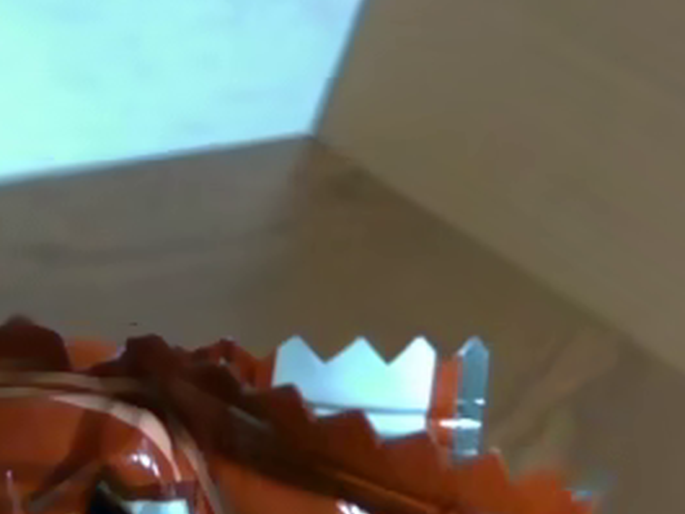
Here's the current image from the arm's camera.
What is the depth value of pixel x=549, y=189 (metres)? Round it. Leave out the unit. 0.70
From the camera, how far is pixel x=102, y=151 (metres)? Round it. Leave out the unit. 0.56
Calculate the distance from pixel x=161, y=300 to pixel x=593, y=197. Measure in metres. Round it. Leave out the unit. 0.36
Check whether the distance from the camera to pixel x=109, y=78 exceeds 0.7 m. Nope
